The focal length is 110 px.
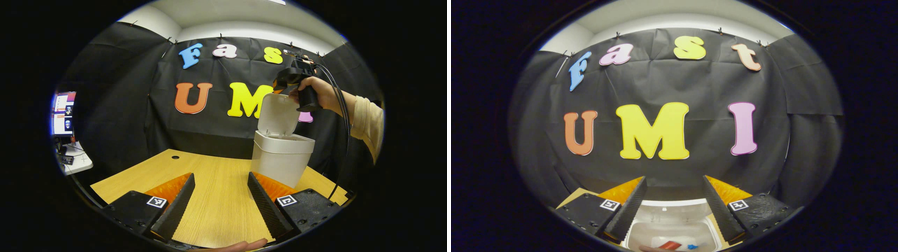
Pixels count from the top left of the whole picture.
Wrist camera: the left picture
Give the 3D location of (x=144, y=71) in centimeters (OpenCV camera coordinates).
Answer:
(-63.1, -53.0, 63.6)

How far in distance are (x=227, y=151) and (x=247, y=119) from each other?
302 mm

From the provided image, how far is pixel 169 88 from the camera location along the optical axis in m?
0.773

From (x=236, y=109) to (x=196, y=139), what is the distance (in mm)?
380

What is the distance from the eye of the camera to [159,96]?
76.7 cm

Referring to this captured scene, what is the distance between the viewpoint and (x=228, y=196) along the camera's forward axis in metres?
0.323

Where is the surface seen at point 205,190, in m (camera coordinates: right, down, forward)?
(-0.059, 0.252, 0.351)

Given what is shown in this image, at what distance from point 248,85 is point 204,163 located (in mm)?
694

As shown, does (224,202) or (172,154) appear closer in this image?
(224,202)

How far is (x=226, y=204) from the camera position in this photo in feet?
0.909

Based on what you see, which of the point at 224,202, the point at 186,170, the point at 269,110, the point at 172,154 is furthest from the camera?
the point at 172,154

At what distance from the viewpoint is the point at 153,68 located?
2.320 ft

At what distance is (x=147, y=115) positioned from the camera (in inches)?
30.06

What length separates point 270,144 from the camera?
0.858 feet

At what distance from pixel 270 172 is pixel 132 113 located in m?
0.915

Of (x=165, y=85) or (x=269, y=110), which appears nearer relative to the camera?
(x=269, y=110)

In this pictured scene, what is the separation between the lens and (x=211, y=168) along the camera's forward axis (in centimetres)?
54.5
